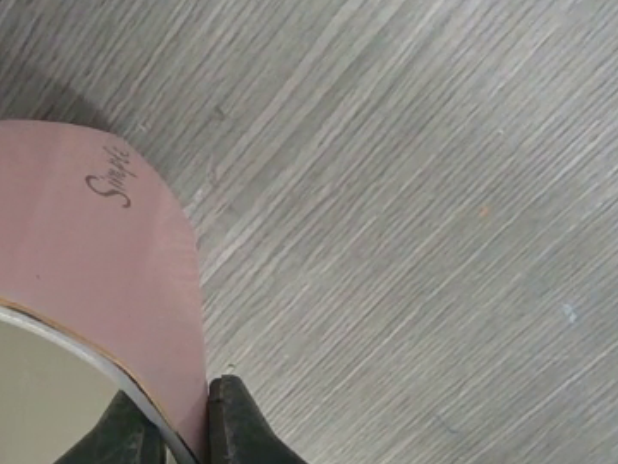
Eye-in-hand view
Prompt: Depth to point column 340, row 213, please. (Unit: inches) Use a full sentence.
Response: The image puts point column 340, row 213 at a depth of 9.2 inches.

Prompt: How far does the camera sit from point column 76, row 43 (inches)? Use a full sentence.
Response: The image puts point column 76, row 43 at a depth of 7.7 inches.

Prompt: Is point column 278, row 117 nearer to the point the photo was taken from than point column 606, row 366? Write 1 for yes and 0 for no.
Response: 1

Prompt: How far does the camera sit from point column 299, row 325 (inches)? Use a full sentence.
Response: Relative to the camera, point column 299, row 325 sits at a depth of 9.8 inches.

